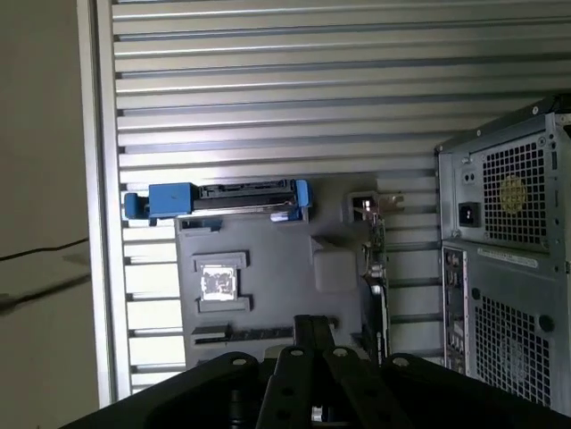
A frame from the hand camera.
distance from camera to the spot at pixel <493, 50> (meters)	0.376
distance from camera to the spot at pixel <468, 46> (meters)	0.376
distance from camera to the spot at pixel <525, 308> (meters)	0.246
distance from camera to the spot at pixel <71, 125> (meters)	1.177
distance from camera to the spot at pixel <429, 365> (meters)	0.106
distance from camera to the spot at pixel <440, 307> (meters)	0.383
